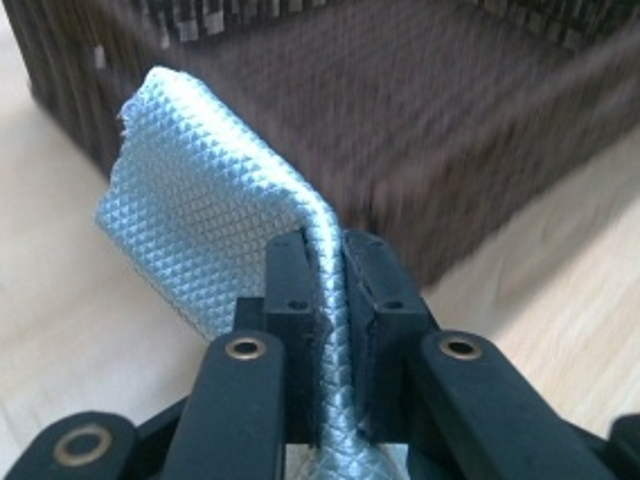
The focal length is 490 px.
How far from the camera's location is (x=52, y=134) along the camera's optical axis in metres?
0.29

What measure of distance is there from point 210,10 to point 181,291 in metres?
0.27

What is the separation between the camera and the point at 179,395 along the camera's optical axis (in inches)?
7.88

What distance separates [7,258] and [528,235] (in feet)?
0.91

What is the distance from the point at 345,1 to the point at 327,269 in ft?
1.25

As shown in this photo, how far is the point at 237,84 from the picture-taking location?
0.33m

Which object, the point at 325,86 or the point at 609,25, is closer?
the point at 325,86

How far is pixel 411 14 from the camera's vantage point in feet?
1.38

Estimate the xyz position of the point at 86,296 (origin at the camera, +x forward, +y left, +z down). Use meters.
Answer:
(0.222, 0.111, 0.027)

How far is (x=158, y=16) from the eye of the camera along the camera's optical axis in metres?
0.32

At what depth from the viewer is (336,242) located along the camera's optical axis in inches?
4.00

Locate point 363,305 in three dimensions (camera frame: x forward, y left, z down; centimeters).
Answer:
(8.4, -0.7, 1.1)

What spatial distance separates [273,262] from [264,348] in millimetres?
23

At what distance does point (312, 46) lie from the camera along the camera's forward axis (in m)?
0.37

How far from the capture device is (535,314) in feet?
0.83

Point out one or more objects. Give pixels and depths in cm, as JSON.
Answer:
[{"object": "cloth", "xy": [212, 199], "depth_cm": 12.9}]

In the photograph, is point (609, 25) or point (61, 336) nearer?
point (61, 336)

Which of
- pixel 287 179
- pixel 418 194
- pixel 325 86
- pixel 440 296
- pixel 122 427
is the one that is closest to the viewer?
pixel 122 427
